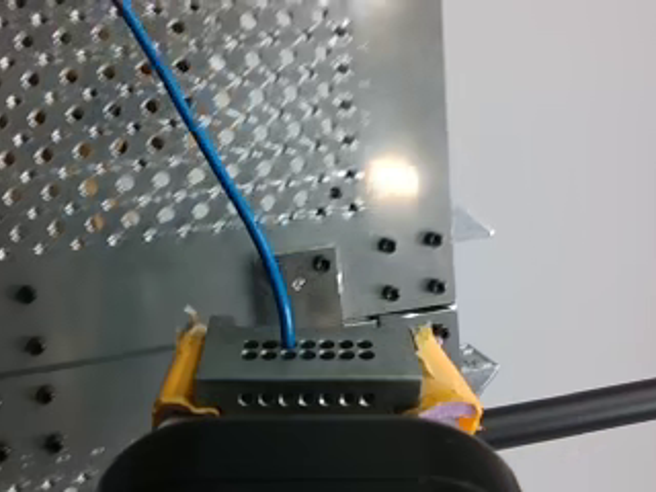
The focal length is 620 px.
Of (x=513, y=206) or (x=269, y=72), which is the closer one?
(x=269, y=72)

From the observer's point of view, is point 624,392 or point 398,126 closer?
point 398,126

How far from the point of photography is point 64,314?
0.348 m

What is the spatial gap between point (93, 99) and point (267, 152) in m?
0.099

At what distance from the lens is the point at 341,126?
1.193 feet

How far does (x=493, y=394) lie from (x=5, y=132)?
360mm

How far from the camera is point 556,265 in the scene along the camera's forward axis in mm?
444

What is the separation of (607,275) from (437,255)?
0.150 meters

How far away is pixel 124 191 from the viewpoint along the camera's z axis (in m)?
0.345

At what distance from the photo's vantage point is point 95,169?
0.340 metres

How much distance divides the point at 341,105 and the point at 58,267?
0.187 metres

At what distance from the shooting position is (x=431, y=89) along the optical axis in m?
0.371

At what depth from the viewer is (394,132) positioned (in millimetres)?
371

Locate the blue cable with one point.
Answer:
(220, 171)

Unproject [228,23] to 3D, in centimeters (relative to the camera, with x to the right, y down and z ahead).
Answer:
(-5.5, -12.3, 34.3)

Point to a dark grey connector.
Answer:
(308, 376)

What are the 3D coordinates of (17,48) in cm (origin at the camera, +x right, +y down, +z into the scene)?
(-16.4, -10.5, 32.4)

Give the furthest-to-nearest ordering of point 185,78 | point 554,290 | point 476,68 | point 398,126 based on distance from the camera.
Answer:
point 554,290
point 476,68
point 398,126
point 185,78

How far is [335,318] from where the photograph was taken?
14.77 inches
